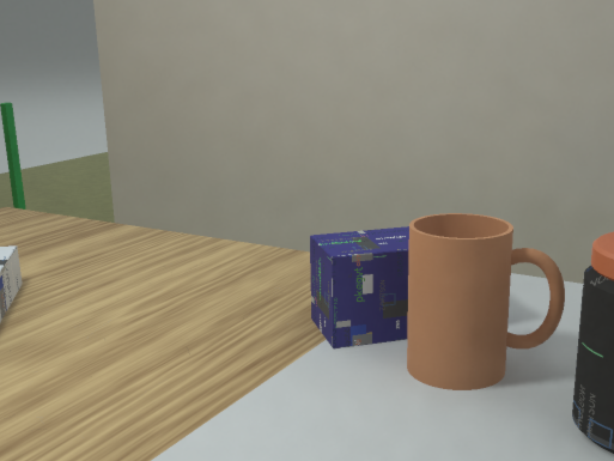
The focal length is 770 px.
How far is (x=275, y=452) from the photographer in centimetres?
45.1

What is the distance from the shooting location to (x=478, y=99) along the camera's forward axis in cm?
92.9

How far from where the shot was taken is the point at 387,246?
0.597 m

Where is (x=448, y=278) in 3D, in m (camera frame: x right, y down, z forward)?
(0.092, 0.031, 0.502)

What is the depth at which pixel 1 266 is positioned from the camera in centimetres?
68.7

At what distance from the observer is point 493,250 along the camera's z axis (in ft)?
1.635

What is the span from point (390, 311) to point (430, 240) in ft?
0.361

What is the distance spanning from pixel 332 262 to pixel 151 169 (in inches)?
28.03

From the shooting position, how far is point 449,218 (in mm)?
558

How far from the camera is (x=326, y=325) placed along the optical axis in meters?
0.605

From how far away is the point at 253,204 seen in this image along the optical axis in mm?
1138

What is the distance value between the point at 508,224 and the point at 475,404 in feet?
0.405

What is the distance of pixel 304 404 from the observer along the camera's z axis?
0.507 m

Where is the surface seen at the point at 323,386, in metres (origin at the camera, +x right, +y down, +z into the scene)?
(0.012, 0.108, 0.532)

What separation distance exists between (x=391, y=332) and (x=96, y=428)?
0.766 feet

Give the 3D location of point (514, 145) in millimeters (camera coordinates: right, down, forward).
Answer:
(247, -102, 919)
